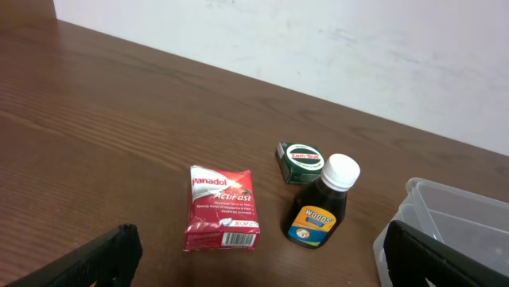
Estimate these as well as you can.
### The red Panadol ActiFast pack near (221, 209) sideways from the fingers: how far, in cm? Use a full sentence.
I need to move sideways to line up with the red Panadol ActiFast pack near (221, 209), and the move is 3.3 cm left.

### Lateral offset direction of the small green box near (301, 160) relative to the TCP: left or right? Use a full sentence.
With respect to the fingers, the small green box near (301, 160) is located on the right.

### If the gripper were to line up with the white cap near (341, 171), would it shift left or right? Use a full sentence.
Relative to my fingers, the white cap near (341, 171) is on my right.

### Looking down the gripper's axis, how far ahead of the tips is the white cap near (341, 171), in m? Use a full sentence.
Along where the gripper points, the separation between its tips and the white cap near (341, 171) is 0.119 m.

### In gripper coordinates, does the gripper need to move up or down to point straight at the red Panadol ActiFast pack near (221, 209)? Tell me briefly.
Move down.

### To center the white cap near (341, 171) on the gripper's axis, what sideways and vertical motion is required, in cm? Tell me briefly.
It's 7.4 cm right and 4.7 cm down.

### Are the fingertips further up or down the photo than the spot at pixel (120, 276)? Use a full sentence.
The fingertips are further up in the photo.

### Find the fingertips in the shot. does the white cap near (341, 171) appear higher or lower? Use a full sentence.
The white cap near (341, 171) is higher in the shot.

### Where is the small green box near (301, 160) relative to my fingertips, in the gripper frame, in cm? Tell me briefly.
Go 6.2 cm right, 10.6 cm down and 24.2 cm forward.

